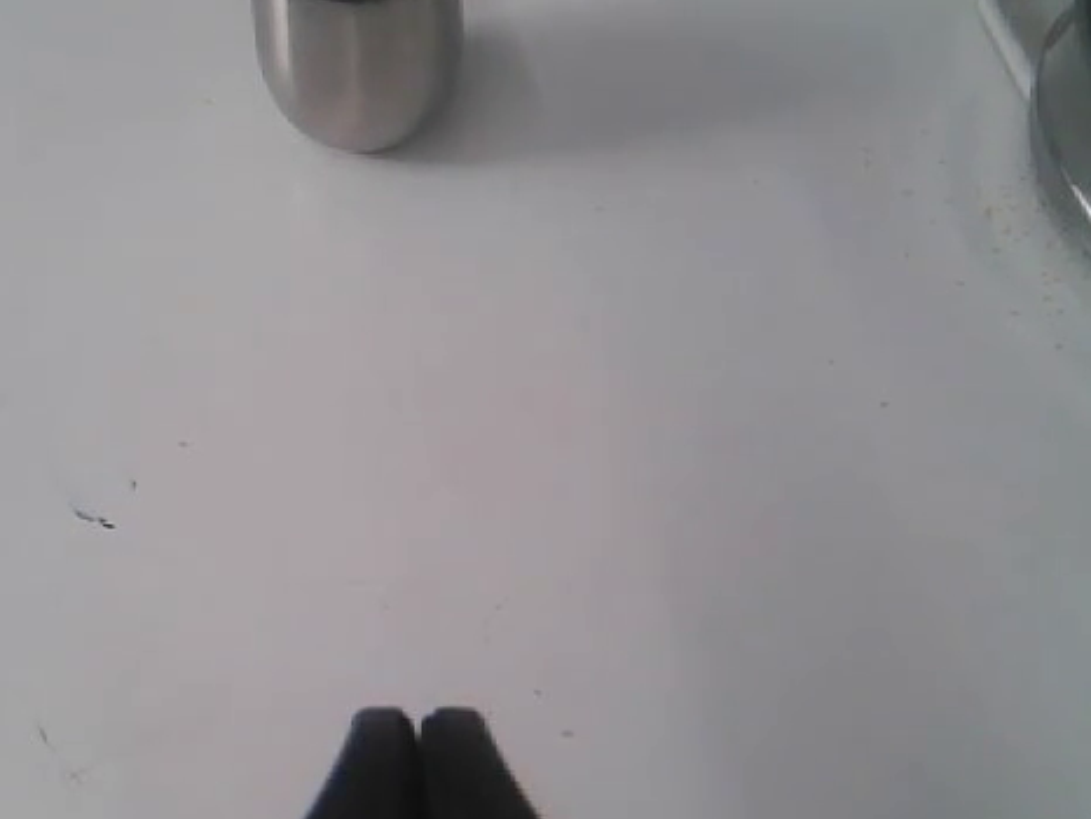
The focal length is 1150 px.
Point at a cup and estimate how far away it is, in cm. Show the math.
Pixel: (359, 54)
Opposite edges: (261, 65), (457, 65)
Apparent span = 457 - 261 = 196 px
Physical span ≈ 7.0 cm
Distance from the camera = focal length · physical span / apparent span = 1150 · 7.0 / 196 = 41.1 cm
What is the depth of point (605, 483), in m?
0.37
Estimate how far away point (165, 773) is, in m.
0.33
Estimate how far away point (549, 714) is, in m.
0.33
